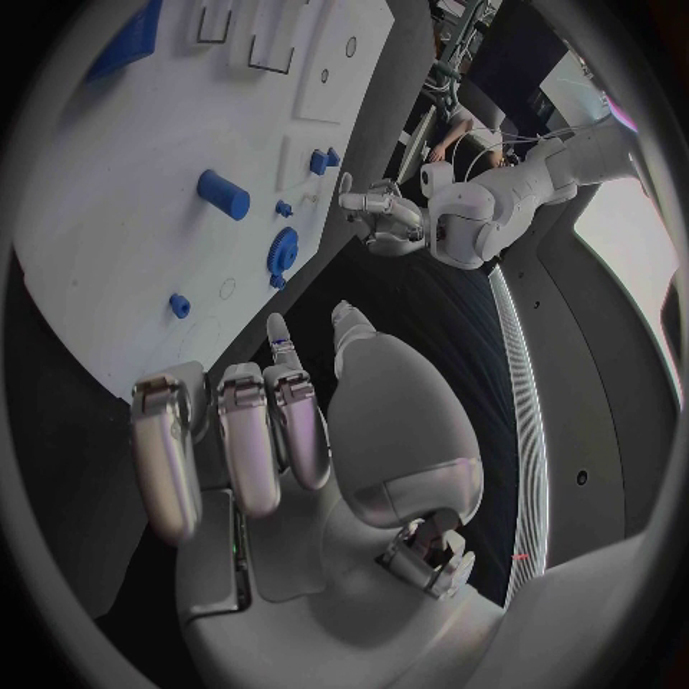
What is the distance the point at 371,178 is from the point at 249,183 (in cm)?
47.8

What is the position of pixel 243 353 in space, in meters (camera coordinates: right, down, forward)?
(-0.177, 0.015, 0.330)

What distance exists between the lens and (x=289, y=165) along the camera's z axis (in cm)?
17.0

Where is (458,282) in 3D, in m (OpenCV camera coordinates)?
(1.171, -0.487, 1.644)

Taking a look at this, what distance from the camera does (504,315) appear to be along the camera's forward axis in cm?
175.0

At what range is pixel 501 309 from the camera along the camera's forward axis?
182.6 centimetres

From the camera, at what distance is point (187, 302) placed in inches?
4.69

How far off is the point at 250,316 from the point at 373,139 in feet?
1.341

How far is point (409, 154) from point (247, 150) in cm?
165.3

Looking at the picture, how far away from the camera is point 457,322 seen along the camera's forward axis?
50.79 inches

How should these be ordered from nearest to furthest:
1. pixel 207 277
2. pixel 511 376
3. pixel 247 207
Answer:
1. pixel 247 207
2. pixel 207 277
3. pixel 511 376

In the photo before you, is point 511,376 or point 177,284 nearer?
point 177,284

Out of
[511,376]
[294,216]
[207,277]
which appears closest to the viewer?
[207,277]

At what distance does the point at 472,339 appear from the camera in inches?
50.74

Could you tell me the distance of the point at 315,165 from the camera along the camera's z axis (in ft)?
0.650

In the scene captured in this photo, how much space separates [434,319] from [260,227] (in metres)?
1.220

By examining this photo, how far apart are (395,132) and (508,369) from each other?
1818 millimetres

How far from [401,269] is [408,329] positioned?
0.451 metres

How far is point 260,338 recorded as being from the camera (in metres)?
0.374

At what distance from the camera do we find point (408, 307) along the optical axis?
1132 millimetres

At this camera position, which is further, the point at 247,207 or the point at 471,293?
the point at 471,293

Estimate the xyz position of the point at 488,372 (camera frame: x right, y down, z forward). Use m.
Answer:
(1.132, 0.173, 1.196)

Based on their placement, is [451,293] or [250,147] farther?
[451,293]
